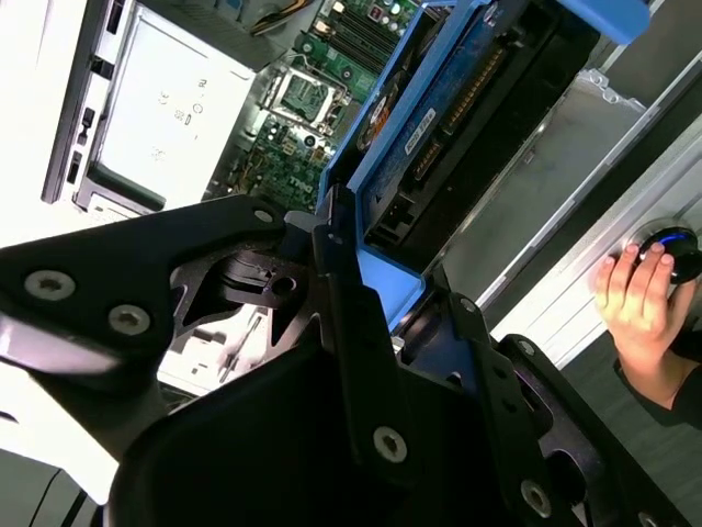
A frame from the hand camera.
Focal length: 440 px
[request] Who's closer to the camera, pixel (x=212, y=384) or pixel (x=304, y=468)? Use a full sentence.
[reply] Of the two, pixel (x=212, y=384) and pixel (x=304, y=468), the one nearest the camera is pixel (x=304, y=468).
[request] Okay, pixel (x=494, y=399) versus pixel (x=483, y=261): which one's closer to the camera? Use a full sentence.
[reply] Comparing pixel (x=494, y=399) with pixel (x=483, y=261), the nearer to the camera is pixel (x=494, y=399).
[request] farther from camera: pixel (x=48, y=401) than pixel (x=184, y=316)?
[reply] no
[request] How far does the camera sit from pixel (x=616, y=303)? (in cm) Use a full sentence.
[reply] From the lens, pixel (x=616, y=303) is about 51.3 cm away.
[request] Work out how far pixel (x=48, y=401) is from pixel (x=304, y=468). (in cm) Use a full sentence.
[reply] The distance of pixel (x=48, y=401) from pixel (x=304, y=468) is about 3.8 cm.
[request] If you measured straight from pixel (x=184, y=316) to pixel (x=616, y=303) with a ruler, what would you get? (in cm) Use a full sentence.
[reply] From pixel (x=184, y=316) to pixel (x=616, y=303) it is 54.9 cm.
